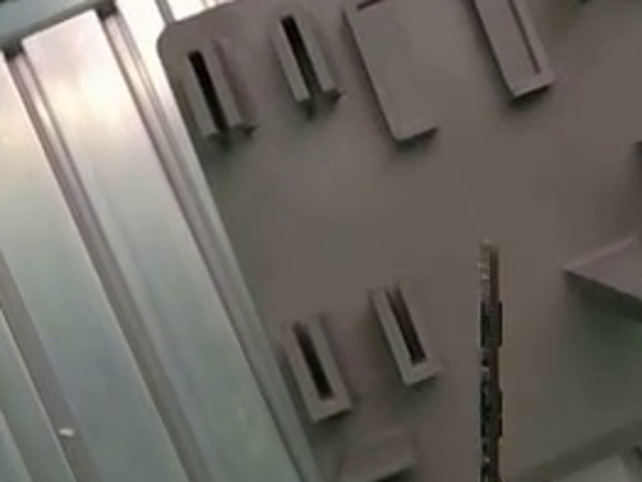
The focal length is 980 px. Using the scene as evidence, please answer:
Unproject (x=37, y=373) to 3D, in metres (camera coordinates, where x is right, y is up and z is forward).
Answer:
(-0.108, -0.051, 0.393)

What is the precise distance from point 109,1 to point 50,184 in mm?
75

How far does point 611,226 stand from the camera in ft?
1.203

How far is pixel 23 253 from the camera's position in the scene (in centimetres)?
39.3

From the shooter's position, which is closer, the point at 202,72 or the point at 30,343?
the point at 202,72

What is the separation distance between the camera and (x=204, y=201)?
0.385 m

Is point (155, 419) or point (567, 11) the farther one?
point (155, 419)

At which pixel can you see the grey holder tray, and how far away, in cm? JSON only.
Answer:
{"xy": [461, 84], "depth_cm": 36.9}

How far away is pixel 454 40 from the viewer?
0.369 meters

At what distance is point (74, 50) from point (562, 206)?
0.199 m

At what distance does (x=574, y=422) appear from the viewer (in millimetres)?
372

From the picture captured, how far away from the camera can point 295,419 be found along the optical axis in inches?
15.19

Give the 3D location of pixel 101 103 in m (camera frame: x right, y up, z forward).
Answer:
(-0.085, 0.054, 0.389)

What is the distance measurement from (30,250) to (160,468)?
99mm

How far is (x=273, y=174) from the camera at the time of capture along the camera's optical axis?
0.377 metres

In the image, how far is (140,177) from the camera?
388 millimetres

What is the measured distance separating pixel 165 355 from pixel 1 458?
0.075m
